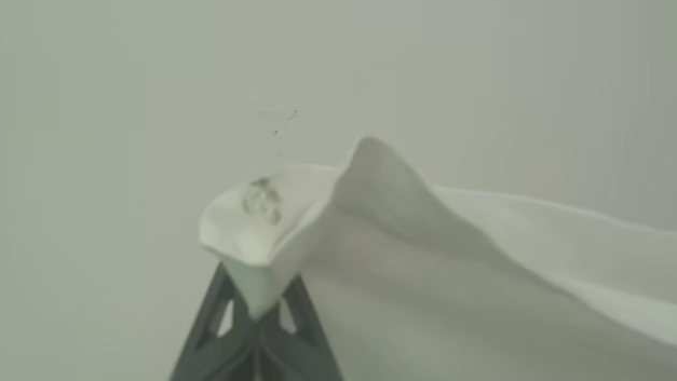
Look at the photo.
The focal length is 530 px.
The distance from the camera to pixel (45, 133) comes out to 36cm.
Pixel (432, 114) is at a depth of 39cm.
The estimated depth of pixel (97, 144) from the camera is 37cm.
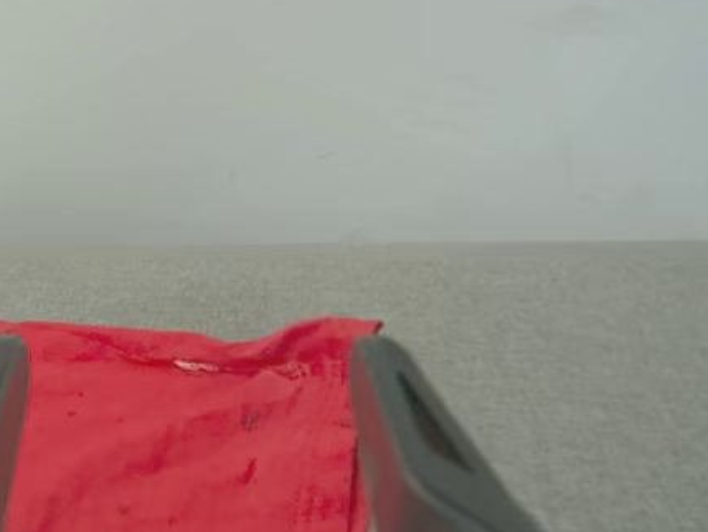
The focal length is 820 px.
The distance from the camera to pixel (646, 453) comes out to 30cm.
Pixel (344, 230) is at a depth of 63cm.
The estimated depth of pixel (221, 375) from the camera is 32cm.
